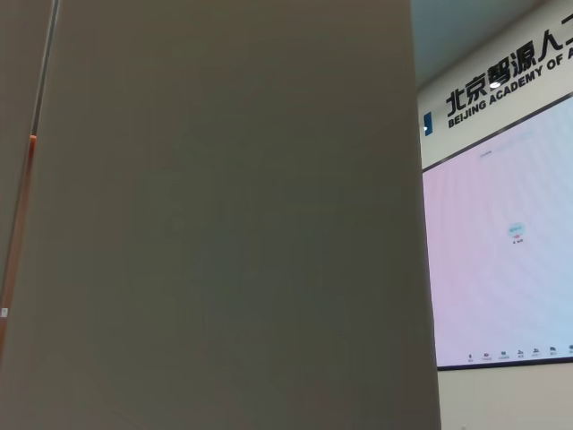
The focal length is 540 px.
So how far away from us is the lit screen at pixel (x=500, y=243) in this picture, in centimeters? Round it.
555
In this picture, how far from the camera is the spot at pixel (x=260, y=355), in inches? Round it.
18
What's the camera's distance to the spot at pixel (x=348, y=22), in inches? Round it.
24
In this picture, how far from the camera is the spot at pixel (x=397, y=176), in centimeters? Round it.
58
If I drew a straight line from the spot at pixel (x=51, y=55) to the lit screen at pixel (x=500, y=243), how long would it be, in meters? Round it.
5.61
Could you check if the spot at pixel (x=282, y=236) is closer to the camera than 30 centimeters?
No
